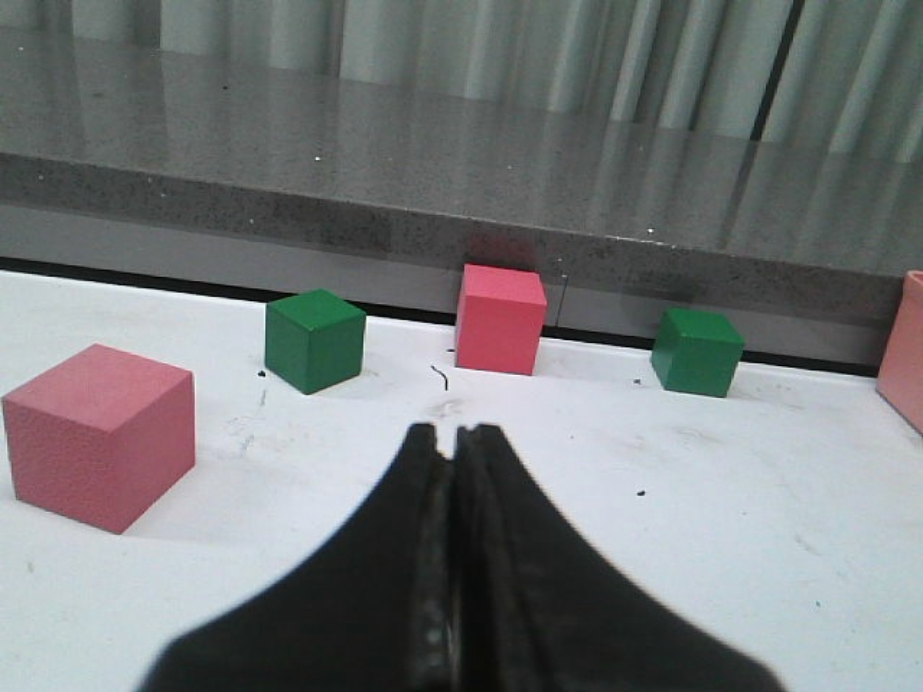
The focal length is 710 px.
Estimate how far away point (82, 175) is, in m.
0.532
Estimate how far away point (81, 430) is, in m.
0.313
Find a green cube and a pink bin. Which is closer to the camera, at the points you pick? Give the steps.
Green cube: pixel (315, 332), depth: about 44.5 cm
Pink bin: pixel (902, 366), depth: about 55.2 cm
Compare the depths: 44.5 < 55.2
Answer: green cube
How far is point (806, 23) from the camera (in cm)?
107.2
